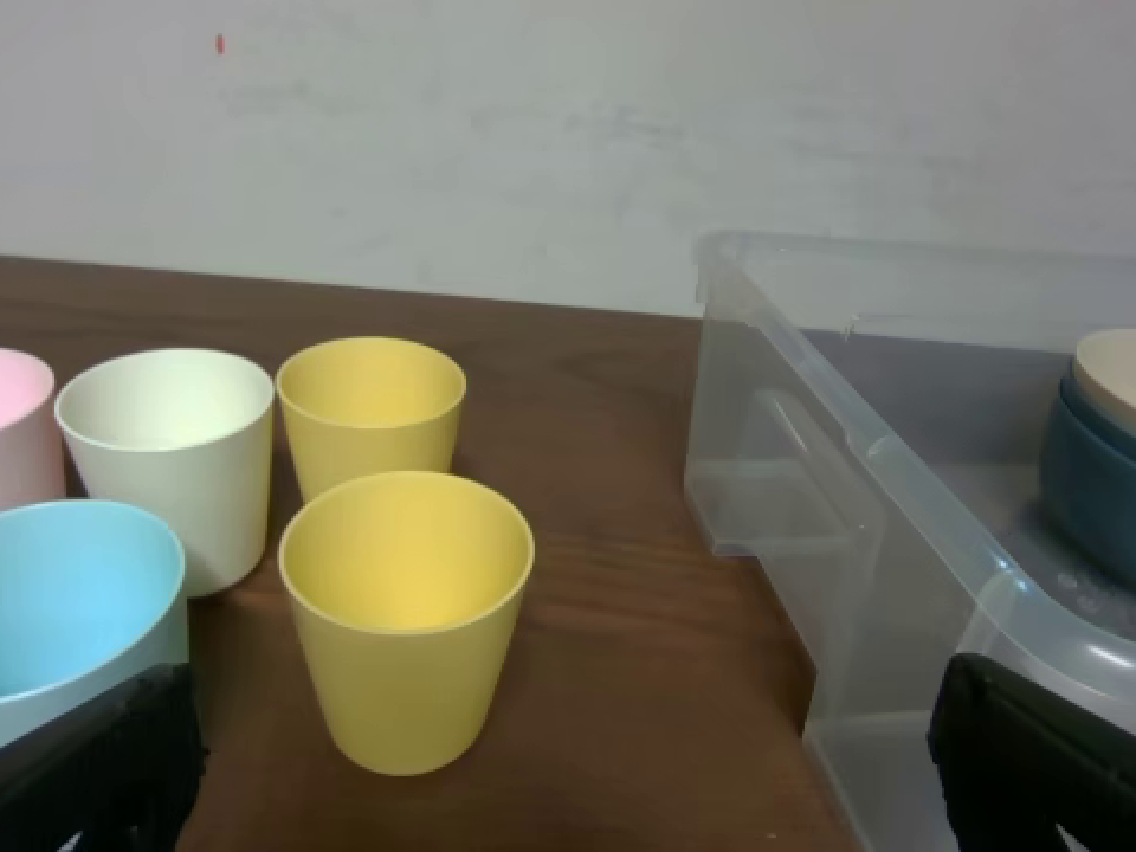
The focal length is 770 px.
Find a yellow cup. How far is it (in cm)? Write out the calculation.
Location: (408, 547)
Edge pixels: (348, 756), (429, 474)
Apparent size = √((429 - 348)² + (756 - 474)²) = 293 px
Real size ≈ 9.7 cm
Depth = focal length · real size / apparent size = 770 · 9.7 / 293 = 25.5 cm
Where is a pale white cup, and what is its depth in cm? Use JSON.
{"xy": [164, 412], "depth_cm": 32.5}
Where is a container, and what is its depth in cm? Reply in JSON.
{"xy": [886, 351], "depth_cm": 40.8}
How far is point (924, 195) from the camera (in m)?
0.56
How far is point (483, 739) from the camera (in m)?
0.28
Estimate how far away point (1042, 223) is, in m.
0.58
